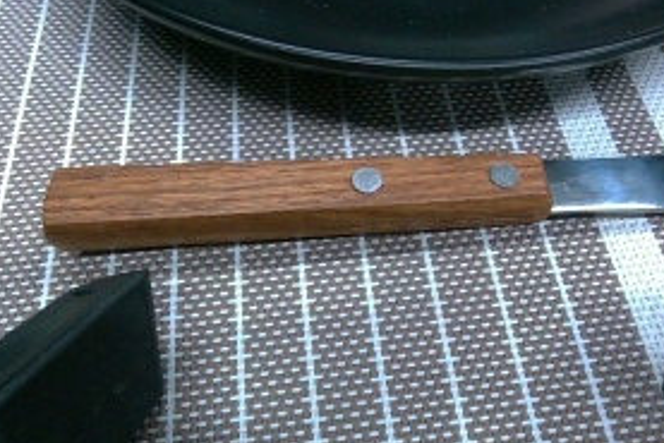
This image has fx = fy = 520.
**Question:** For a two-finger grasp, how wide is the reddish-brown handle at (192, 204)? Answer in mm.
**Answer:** About 15 mm.

